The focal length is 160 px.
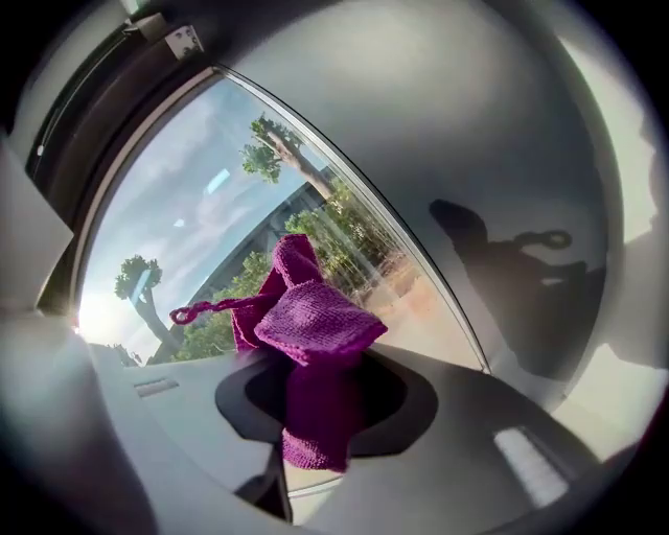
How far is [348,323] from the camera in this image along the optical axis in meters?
0.07

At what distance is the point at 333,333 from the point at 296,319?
0.79 inches

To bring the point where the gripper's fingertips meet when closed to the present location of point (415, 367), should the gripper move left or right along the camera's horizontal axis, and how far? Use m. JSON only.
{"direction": "right", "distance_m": 0.047}

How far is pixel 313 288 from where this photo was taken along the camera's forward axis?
8.5 cm

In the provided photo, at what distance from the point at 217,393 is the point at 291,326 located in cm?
4.3

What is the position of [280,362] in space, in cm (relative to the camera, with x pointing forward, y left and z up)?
(6.8, 2.5, -4.8)

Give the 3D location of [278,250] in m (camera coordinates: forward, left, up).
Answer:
(0.097, 0.034, 0.009)

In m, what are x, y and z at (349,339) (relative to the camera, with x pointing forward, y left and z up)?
(0.065, -0.007, -0.033)

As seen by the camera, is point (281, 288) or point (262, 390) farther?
point (281, 288)

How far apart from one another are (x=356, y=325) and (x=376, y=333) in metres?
0.01

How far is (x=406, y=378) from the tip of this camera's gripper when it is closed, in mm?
64

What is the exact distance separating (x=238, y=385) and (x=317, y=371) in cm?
3.5

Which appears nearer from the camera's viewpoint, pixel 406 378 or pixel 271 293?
pixel 406 378

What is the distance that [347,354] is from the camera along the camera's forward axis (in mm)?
64

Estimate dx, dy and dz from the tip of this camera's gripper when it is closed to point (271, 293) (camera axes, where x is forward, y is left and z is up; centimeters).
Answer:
(-0.6, 3.4, 3.4)

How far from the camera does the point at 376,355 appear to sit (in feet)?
0.25

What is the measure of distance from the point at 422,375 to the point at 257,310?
3.99 inches

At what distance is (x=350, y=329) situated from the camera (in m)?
0.07

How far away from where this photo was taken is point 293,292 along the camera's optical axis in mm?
85

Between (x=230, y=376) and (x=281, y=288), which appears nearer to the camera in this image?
(x=230, y=376)

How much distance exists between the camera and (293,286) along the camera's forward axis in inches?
3.54

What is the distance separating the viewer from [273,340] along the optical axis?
0.07 meters

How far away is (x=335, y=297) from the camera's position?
8.2cm

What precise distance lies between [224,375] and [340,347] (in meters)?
0.05
